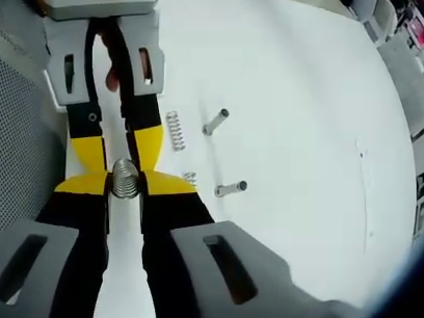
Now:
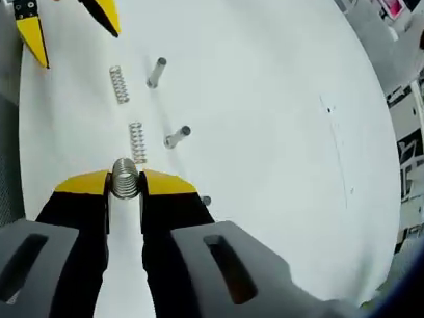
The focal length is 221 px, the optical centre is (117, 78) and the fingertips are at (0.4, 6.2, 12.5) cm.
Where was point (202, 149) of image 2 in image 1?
[249, 198]
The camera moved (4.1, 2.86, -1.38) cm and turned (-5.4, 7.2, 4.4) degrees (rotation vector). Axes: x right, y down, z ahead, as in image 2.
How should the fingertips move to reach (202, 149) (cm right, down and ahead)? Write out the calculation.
Match in image 1: (249, 198)
Lens distortion: too large to triangulate
Depth ~ 26.7 cm
Right of the camera ~ 11.3 cm
Down from the camera ~ 9.4 cm
From the fingertips = (right, down, depth) - fingertips = (11.3, 9.4, 26.7) - (0.4, 6.2, 12.5) = (10.9, 3.2, 14.2) cm
Between the fingers? no
